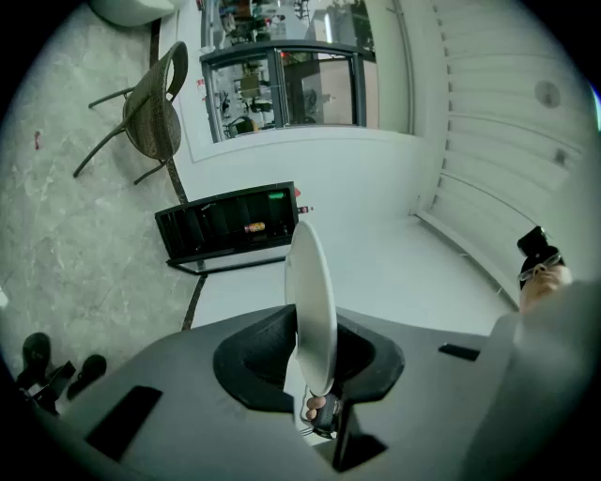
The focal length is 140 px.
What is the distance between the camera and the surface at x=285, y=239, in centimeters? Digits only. 90.6
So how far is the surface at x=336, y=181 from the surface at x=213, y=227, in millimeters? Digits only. 1131
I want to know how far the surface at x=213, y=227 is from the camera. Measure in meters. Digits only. 1.069
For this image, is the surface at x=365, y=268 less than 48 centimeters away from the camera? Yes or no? no
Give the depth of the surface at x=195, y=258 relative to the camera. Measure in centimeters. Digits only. 80.7
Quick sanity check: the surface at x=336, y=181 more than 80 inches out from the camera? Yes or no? no
